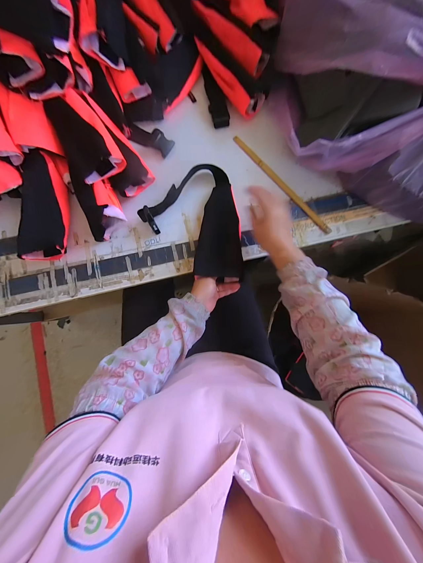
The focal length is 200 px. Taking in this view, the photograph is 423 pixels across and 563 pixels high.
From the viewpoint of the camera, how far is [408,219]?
48.8cm

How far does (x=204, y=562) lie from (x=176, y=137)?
668mm

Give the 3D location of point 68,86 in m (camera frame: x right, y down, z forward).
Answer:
(-0.277, -0.378, 0.387)

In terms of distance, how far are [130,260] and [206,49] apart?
53.4 cm

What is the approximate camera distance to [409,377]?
2.653 ft

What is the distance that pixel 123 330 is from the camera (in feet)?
1.695

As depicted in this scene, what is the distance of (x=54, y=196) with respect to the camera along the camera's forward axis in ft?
1.407

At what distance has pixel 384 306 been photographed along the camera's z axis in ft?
2.600

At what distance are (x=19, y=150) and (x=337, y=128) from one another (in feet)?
2.106

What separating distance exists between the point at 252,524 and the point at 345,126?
616 millimetres

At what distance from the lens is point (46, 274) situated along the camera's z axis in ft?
1.485

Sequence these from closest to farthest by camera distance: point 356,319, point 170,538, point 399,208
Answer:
point 170,538 < point 356,319 < point 399,208

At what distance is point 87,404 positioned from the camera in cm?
27.2

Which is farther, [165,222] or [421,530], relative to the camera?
[165,222]

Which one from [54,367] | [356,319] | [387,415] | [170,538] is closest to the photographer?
[170,538]

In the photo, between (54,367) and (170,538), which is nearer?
(170,538)

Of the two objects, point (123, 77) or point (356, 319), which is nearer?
point (356, 319)

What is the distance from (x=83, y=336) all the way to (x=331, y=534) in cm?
128.1

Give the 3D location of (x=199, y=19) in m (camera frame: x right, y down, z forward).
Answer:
(-0.027, -0.591, 0.451)

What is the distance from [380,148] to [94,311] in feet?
4.196

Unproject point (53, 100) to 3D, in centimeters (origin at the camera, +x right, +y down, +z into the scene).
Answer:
(-31.1, -35.8, 39.4)

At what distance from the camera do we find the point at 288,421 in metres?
0.233

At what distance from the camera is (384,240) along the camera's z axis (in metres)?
1.069
